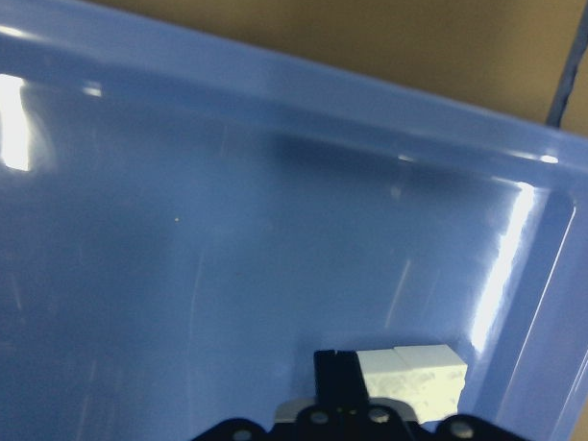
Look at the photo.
depth at the spot at pixel (527, 273) ... 0.241 m
the spot at pixel (192, 215) distance from viewpoint ... 0.180 m
the spot at pixel (233, 269)/the spot at pixel (109, 67) farther from lens ... the spot at pixel (233, 269)
the spot at pixel (472, 66) to the spot at pixel (397, 177) straight line ... 0.059 m
Euclidean distance the spot at pixel (296, 364) to the spot at pixel (233, 269) ... 0.061 m
the spot at pixel (397, 177) depth estimate ... 0.201 m
